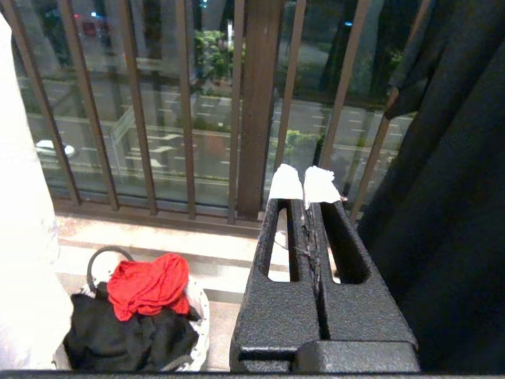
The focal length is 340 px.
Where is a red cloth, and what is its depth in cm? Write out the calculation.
Location: (148, 285)
Edge pixels: (107, 291), (187, 282)
Apparent size = sqrt((187 - 107)^2 + (291 - 282)^2) = 81 px
Physical size ≈ 19.8 cm
Distance from the camera = focal length * physical size / apparent size = 340 * 19.8 / 81 = 83.1 cm
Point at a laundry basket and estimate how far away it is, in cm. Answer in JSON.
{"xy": [199, 316], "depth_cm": 94.2}
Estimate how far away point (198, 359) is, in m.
0.847
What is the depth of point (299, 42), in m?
0.755
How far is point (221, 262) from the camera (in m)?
1.088
